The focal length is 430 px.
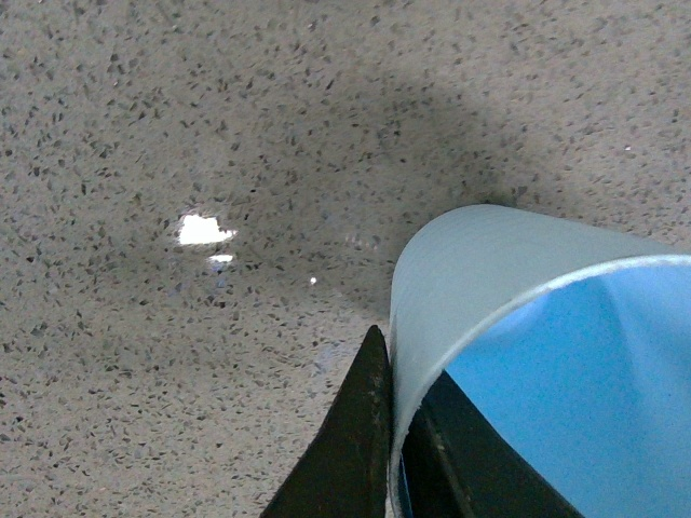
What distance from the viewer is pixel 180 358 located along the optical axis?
0.15 meters

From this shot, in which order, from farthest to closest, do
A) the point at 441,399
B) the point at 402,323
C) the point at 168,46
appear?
the point at 168,46, the point at 402,323, the point at 441,399

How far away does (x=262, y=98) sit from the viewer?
131 mm

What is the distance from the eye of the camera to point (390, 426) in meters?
0.07

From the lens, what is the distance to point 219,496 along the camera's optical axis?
0.540 ft

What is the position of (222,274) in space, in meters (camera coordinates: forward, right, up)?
(0.143, -0.040, -0.003)

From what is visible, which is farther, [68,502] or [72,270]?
[68,502]

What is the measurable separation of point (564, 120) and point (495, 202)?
37 mm

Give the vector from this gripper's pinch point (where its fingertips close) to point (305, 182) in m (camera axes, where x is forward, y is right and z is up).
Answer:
(0.038, -0.022, 0.048)

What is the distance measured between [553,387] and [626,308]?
3.3cm

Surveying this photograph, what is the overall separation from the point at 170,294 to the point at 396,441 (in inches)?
3.90

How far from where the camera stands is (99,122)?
0.409 ft

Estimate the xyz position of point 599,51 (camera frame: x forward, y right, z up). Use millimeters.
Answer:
(145, 86, 73)

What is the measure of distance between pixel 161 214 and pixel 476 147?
0.346 feet

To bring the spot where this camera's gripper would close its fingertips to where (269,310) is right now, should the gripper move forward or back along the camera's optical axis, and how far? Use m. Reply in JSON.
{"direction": "forward", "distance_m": 0.047}

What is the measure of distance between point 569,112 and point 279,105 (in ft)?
0.33

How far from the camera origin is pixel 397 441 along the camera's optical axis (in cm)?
7.0

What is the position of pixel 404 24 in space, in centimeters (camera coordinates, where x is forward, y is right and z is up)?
(13.2, 1.8, 7.4)

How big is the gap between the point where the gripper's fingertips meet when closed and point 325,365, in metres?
0.06

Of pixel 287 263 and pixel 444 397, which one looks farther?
pixel 287 263

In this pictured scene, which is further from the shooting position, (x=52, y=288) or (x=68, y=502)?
(x=68, y=502)

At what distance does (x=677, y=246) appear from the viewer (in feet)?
0.56

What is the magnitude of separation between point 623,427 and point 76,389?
0.17 meters

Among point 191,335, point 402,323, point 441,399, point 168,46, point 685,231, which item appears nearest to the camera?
point 441,399

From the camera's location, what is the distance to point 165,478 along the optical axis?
158mm

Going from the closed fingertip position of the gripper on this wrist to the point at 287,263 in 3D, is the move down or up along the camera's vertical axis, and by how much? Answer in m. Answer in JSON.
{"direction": "up", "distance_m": 0.022}

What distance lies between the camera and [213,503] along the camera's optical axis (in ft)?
0.54
